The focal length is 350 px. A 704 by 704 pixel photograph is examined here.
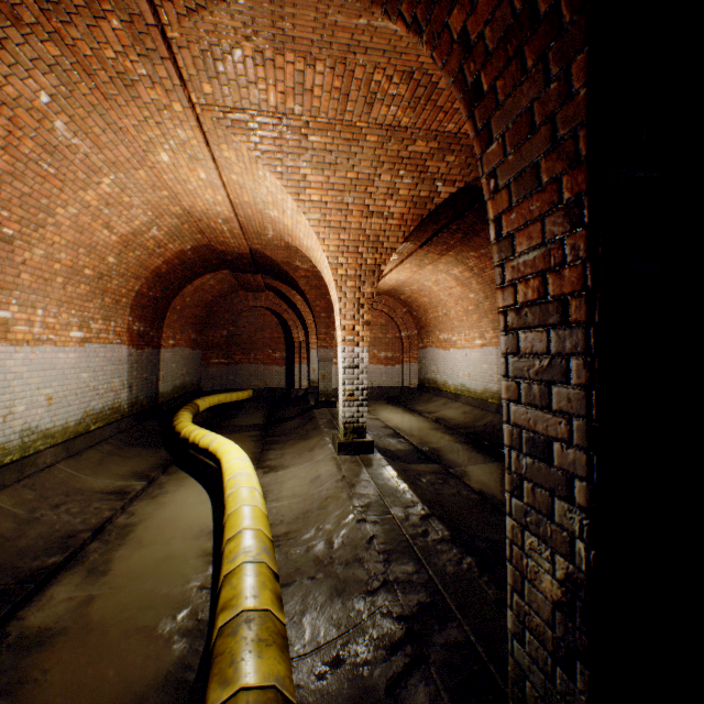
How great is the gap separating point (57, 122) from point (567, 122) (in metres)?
4.99

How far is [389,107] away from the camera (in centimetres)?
382

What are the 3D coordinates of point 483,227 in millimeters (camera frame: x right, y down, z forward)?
(2675, -2541, 7164)

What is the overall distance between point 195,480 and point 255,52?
19.6 ft

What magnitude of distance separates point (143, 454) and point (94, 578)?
3826 mm

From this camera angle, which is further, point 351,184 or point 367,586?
point 351,184

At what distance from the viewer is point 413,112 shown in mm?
3908

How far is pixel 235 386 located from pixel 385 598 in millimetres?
14285

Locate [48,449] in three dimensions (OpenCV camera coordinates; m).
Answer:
(-4.62, 1.48, 5.37)

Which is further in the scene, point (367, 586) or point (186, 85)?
point (186, 85)

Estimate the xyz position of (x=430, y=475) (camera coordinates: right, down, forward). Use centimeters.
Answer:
(129, 204, 579)

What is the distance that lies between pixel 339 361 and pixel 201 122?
3.84 m

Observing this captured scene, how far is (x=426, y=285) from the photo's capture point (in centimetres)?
1249

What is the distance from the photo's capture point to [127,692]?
2273mm

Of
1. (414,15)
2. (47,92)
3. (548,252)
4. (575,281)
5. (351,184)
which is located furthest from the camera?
(351,184)

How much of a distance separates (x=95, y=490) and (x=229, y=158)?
5.10m

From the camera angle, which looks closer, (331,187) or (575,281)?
(575,281)

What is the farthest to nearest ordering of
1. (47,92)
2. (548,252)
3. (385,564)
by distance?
1. (47,92)
2. (385,564)
3. (548,252)

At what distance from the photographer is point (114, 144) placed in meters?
4.38

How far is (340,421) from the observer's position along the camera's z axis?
620cm

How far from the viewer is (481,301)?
10.4 m

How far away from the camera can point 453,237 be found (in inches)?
306

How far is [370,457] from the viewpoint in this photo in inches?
227
